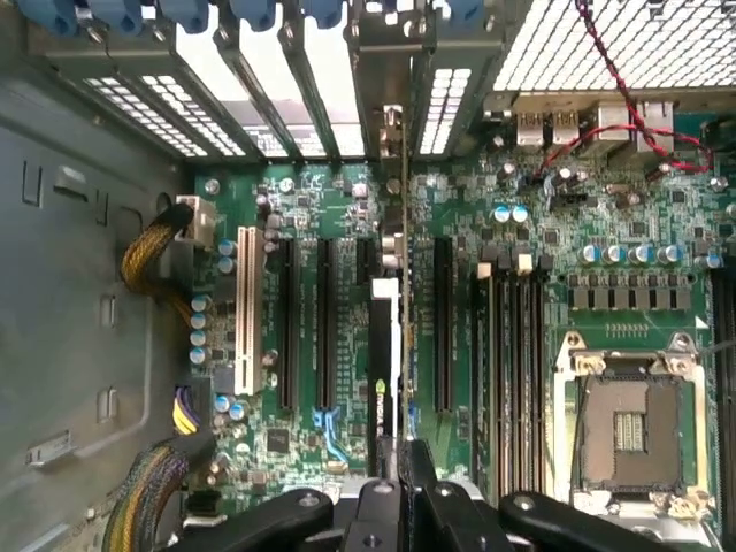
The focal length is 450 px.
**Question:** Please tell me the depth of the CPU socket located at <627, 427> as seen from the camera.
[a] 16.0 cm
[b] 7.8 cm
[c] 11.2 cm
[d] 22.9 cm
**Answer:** d

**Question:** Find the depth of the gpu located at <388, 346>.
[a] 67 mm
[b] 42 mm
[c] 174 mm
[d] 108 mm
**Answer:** c

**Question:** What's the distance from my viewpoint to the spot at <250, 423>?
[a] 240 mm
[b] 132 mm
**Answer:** a

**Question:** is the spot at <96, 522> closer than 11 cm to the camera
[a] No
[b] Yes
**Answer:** a

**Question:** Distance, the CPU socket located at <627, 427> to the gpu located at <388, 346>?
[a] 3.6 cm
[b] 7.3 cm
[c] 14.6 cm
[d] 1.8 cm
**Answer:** c

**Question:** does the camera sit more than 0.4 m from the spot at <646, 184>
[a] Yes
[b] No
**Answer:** b

